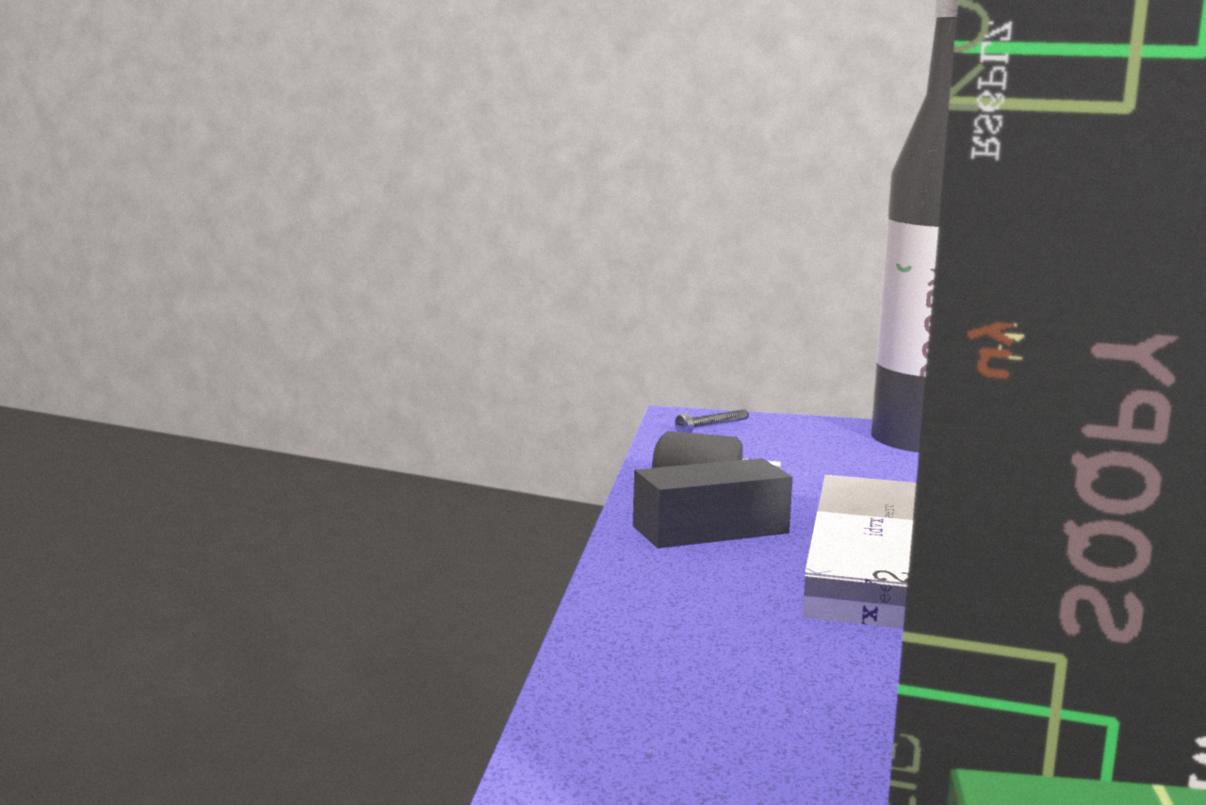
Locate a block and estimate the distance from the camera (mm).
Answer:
[711, 502], 545 mm

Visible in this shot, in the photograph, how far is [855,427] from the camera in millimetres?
726

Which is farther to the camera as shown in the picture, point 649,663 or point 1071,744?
point 649,663

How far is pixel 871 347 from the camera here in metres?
2.973

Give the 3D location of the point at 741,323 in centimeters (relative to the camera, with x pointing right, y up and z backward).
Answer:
(31.8, 18.1, -308.4)

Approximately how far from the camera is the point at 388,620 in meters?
2.638

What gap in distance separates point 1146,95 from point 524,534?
2936 millimetres

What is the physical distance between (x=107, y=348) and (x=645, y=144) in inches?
70.15

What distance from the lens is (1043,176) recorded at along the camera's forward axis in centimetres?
22.7

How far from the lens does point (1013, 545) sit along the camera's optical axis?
24.4 cm

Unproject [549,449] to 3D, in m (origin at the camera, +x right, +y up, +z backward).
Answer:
(-0.134, -0.117, -3.361)

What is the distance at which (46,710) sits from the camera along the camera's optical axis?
2.254 m

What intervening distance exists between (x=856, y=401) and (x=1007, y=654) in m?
2.810

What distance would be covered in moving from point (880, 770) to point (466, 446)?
3111 mm

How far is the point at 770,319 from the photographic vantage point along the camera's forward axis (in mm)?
3053

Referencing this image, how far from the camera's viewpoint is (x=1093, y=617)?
0.243 m

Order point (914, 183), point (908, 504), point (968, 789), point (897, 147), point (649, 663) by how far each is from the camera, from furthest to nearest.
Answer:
point (897, 147), point (914, 183), point (908, 504), point (649, 663), point (968, 789)

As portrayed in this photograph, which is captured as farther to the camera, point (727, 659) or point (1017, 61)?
point (727, 659)
